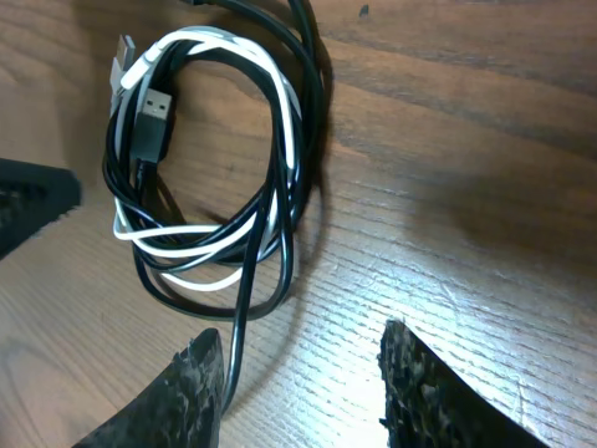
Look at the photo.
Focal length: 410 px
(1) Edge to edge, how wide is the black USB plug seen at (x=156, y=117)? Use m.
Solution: 0.017
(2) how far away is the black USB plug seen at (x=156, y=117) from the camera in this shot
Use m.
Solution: 0.188
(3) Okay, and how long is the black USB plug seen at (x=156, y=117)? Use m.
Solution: 0.033
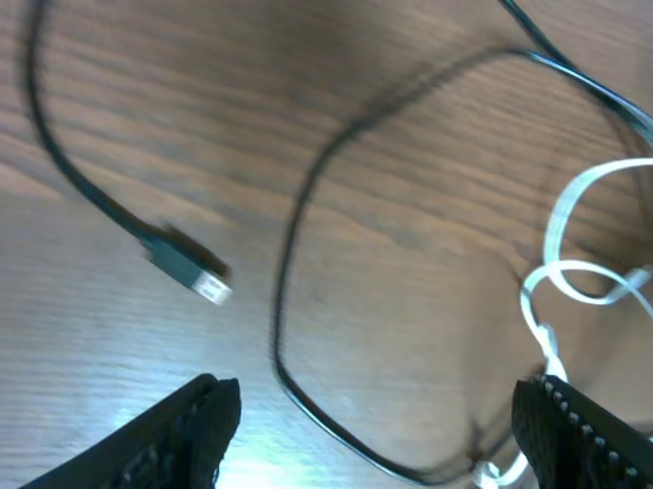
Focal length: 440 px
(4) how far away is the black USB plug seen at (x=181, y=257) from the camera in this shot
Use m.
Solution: 0.208
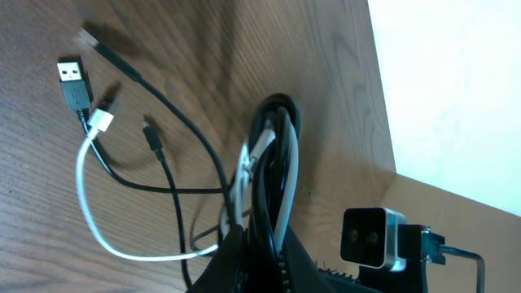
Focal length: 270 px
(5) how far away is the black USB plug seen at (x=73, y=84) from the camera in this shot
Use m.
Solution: 0.185
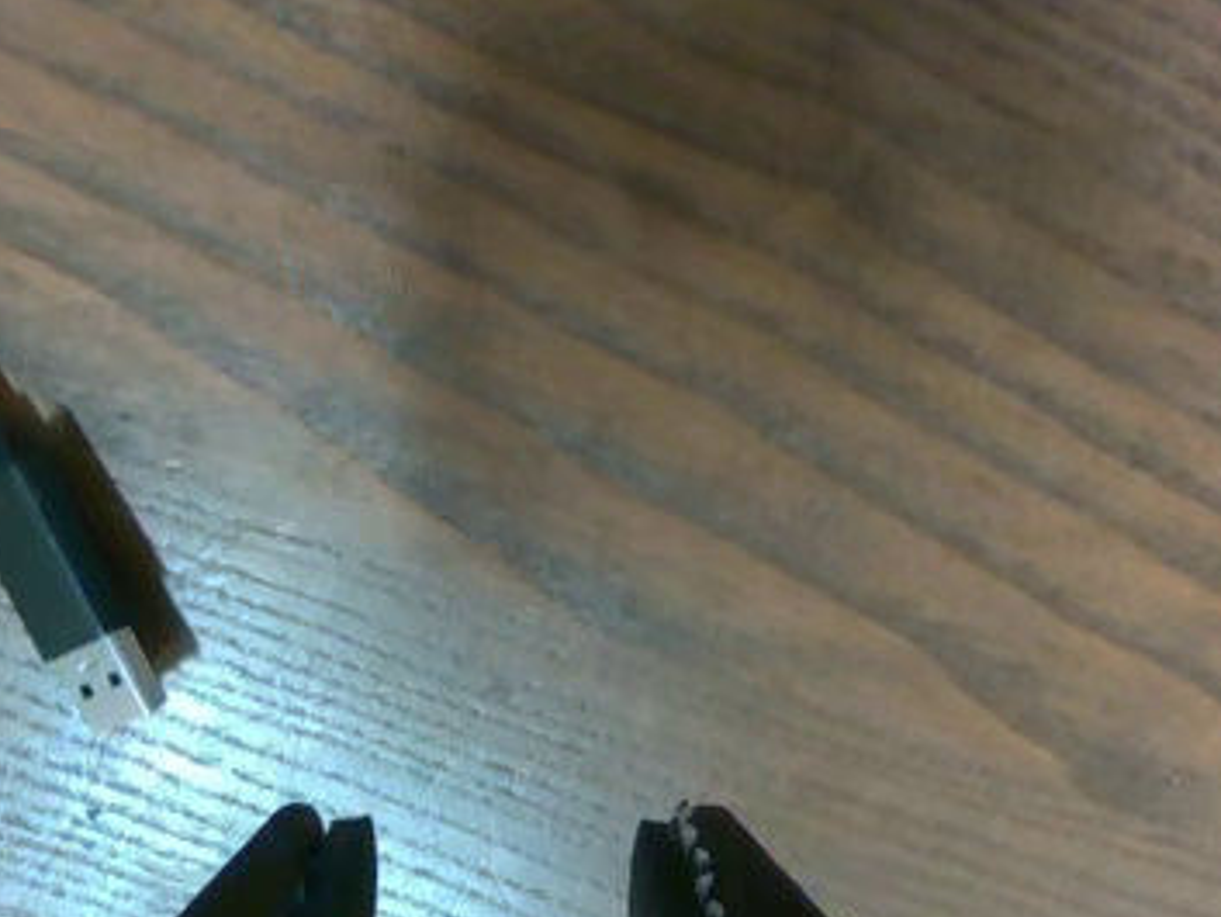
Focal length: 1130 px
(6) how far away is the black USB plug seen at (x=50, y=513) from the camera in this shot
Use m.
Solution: 0.153
